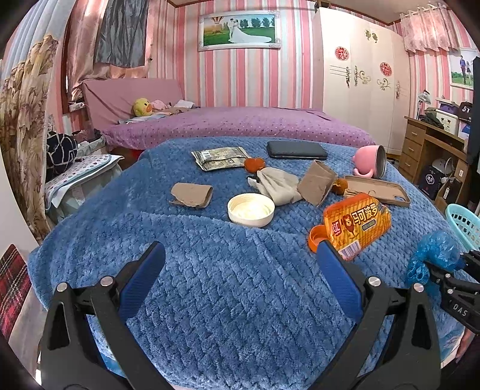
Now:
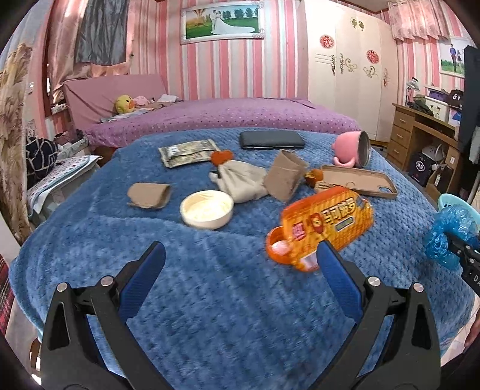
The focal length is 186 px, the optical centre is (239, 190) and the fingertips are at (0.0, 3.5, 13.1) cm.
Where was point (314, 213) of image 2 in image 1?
[346, 214]
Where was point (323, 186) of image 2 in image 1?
[350, 193]
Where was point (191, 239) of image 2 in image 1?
[242, 235]
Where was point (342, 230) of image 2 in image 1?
[367, 230]
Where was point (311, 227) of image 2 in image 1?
[344, 226]
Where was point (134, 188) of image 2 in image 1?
[177, 188]
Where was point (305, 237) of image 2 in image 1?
[340, 234]
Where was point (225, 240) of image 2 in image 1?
[272, 236]
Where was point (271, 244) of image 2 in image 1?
[313, 239]
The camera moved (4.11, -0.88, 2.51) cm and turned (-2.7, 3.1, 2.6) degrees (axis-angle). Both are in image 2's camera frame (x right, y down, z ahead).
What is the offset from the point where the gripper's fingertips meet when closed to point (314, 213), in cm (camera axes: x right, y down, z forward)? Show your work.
In image 1: (346, 214)
Lens distortion: too large to triangulate
Depth ~ 17.3 cm
Right of the camera ~ 7.4 cm
Down from the camera ~ 2.2 cm
Offset = (right, down, depth) - fingertips = (7.4, 2.2, 17.3) - (0.0, 3.5, 13.1) = (7.4, -1.3, 4.2) cm
Would the fingertips close on that exact spot? no
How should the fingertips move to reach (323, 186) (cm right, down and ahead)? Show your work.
In image 1: (350, 193)
Lens distortion: too large to triangulate
Depth ~ 21.2 cm
Right of the camera ~ 10.3 cm
Down from the camera ~ -0.5 cm
Offset = (right, down, depth) - fingertips = (10.3, -0.5, 21.2) - (0.0, 3.5, 13.1) = (10.3, -4.0, 8.1) cm
Would the fingertips close on that exact spot? no
